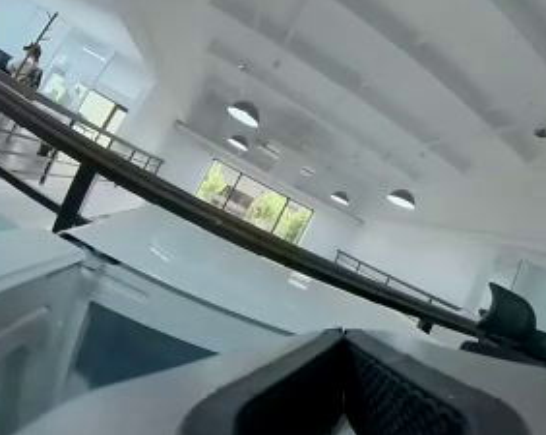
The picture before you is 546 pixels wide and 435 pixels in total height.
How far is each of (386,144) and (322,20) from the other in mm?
2831

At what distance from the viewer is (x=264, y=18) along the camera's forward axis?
3.820 m

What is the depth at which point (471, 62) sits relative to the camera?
260.4cm

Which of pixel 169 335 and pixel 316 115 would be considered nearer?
pixel 169 335

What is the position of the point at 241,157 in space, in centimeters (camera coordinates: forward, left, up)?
(657.4, 73.5, 133.2)

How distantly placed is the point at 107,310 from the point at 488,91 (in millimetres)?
4158

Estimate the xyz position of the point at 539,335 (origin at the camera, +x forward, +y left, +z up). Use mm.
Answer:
(1111, -1367, -683)

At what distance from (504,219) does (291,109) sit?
4586 millimetres

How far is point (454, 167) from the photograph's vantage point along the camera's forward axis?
463.9 cm

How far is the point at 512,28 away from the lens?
167.9cm

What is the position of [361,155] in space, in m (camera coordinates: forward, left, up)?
(6.251, -1.946, 1.397)

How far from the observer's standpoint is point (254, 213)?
642.0cm

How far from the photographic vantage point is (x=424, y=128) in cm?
423.5

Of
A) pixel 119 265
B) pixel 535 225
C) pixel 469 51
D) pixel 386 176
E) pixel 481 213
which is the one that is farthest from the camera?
pixel 386 176

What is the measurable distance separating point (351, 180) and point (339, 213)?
2.986 feet

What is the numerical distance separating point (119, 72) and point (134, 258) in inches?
238.21

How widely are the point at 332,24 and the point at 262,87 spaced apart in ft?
8.128

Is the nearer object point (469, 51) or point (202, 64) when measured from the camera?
point (469, 51)

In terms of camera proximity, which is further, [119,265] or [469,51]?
[469,51]

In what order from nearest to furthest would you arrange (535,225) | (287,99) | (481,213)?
1. (535,225)
2. (481,213)
3. (287,99)

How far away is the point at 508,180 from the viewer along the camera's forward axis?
388.3 centimetres

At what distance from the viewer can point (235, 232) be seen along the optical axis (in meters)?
0.940

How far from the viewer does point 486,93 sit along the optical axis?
2.870 m
